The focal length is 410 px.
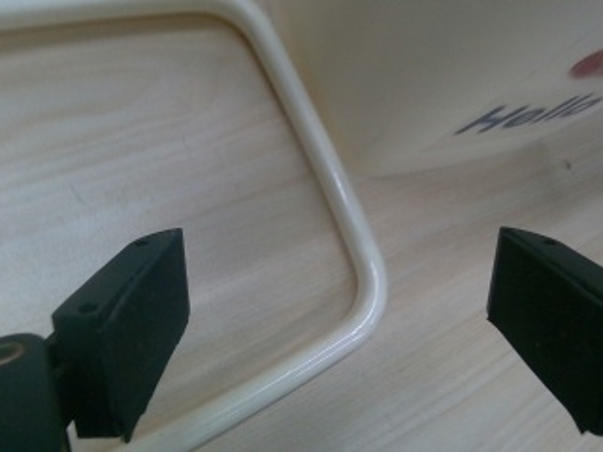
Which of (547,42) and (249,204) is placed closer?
(547,42)

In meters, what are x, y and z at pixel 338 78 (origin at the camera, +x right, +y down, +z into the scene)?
(0.015, -0.061, 0.169)

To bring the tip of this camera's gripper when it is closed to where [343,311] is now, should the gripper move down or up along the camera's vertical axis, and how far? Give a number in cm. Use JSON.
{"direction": "down", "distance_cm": 2.7}

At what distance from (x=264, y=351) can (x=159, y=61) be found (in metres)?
0.12

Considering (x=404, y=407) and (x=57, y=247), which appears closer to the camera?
(x=57, y=247)

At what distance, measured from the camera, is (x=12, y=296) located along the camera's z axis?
0.13 metres

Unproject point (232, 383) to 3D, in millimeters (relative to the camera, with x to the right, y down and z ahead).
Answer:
(-24, 55, 142)

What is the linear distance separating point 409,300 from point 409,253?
0.069ft

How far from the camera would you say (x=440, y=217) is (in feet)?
0.63

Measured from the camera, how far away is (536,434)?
18.0cm

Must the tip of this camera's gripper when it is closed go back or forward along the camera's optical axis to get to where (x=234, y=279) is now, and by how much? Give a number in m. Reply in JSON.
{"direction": "forward", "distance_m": 0.039}

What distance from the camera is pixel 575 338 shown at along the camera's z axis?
0.06 m

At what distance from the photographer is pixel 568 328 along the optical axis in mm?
65

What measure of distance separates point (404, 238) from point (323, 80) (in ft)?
0.26

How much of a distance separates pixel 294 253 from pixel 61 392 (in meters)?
0.11

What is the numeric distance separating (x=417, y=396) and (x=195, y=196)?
0.12 m

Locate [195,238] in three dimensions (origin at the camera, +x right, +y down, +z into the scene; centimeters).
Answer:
(-3.9, 0.5, 15.2)

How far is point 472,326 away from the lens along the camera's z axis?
182mm

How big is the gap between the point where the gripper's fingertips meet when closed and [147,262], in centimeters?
5.2

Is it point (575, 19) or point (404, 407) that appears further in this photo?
point (404, 407)

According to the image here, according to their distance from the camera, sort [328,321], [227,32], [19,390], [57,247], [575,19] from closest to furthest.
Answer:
[19,390] < [575,19] < [57,247] < [328,321] < [227,32]

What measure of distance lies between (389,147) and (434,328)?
7.9cm

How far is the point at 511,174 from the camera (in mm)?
217

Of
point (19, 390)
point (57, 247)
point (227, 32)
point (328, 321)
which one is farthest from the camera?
point (227, 32)

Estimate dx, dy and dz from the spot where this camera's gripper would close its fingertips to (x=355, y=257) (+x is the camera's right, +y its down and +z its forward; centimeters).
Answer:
(1.2, 0.5, 4.9)

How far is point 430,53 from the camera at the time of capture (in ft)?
0.41

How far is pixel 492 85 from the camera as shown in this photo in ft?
0.41
